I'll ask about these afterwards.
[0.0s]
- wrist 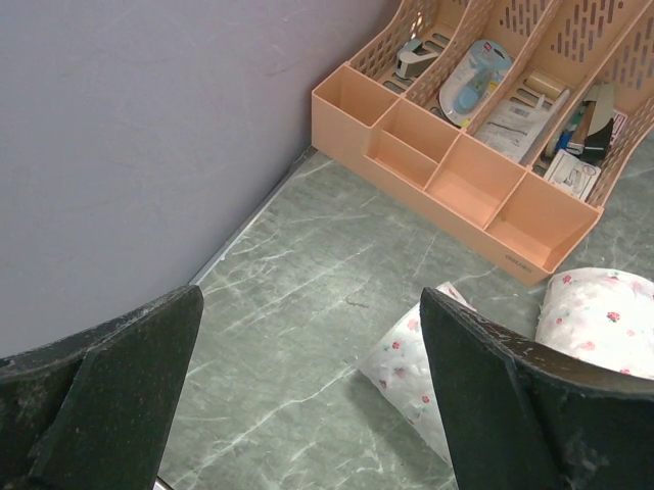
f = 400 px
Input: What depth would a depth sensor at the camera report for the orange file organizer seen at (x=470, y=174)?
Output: 46.5 cm
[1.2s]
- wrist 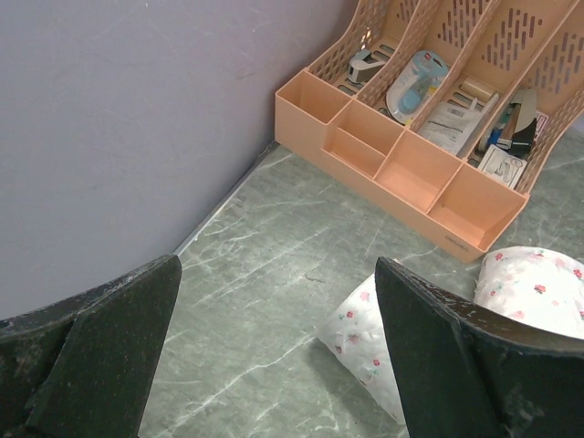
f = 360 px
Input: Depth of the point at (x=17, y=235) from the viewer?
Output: 26.0 cm
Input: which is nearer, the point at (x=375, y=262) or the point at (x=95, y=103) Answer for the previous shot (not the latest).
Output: the point at (x=95, y=103)
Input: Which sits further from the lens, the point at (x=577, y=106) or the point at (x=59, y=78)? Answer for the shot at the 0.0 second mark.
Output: the point at (x=577, y=106)
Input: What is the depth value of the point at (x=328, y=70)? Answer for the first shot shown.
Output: 47.7 cm
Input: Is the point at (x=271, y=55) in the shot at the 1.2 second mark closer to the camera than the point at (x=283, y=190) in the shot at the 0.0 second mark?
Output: yep
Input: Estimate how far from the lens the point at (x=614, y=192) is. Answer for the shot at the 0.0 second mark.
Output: 51.8 cm
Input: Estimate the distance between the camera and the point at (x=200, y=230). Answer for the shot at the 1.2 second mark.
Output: 46.2 cm
